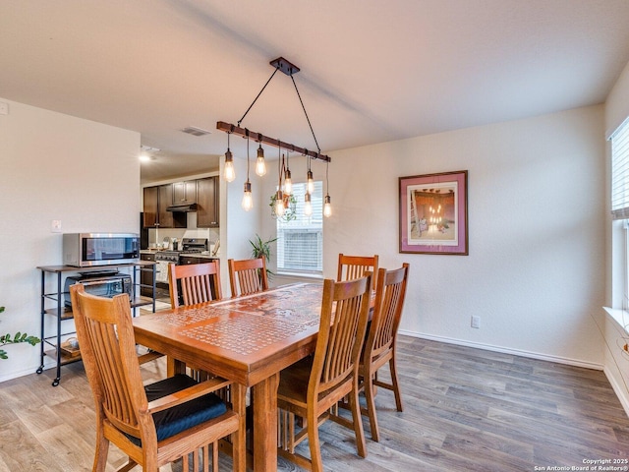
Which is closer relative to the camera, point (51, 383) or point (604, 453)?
point (604, 453)

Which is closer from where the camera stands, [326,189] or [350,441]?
[350,441]

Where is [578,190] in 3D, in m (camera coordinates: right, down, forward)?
(2.46, -0.43, 2.98)

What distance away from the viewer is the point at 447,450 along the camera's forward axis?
188cm

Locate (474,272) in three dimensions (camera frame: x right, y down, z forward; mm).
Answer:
(1745, 403, 3498)

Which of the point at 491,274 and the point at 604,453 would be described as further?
the point at 491,274

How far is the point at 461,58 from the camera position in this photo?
2.10 m

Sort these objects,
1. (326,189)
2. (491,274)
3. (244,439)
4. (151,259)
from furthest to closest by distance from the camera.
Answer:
(151,259), (326,189), (491,274), (244,439)

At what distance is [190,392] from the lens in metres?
1.28

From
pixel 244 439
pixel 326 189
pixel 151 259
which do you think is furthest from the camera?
pixel 151 259

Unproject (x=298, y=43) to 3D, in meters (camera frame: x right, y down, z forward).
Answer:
(-0.10, -1.16, 1.94)

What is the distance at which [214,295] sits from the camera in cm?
263

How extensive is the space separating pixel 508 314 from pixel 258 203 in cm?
376

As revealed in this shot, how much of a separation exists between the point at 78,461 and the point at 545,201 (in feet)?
13.6

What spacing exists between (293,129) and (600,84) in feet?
8.74

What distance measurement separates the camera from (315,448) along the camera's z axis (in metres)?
1.56

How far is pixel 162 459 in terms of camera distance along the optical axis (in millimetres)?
1216

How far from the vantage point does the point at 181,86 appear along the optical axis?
2484 millimetres

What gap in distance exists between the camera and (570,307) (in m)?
3.02

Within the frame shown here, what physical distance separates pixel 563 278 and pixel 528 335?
0.66m

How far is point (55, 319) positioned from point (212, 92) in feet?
8.63

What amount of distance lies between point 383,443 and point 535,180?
111 inches

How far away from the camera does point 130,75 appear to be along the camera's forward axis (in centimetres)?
230
